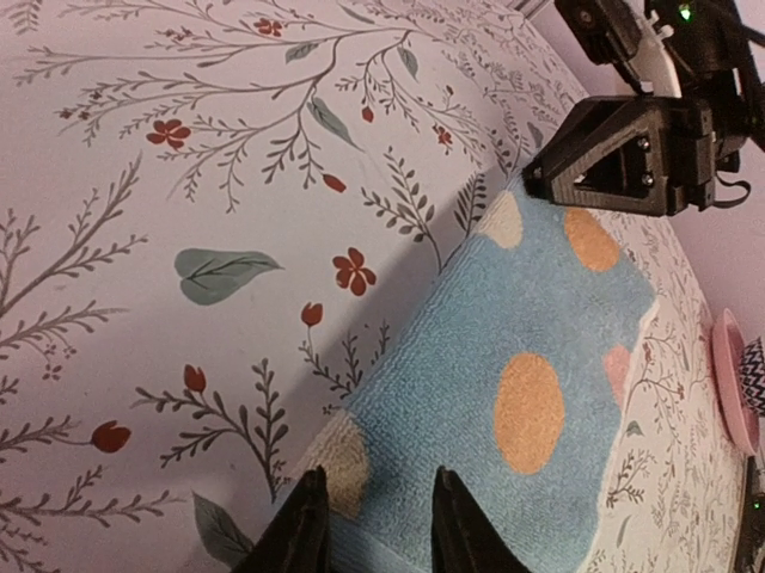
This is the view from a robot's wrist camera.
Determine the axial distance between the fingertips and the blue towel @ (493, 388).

4 cm

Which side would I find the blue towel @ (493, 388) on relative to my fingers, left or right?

right

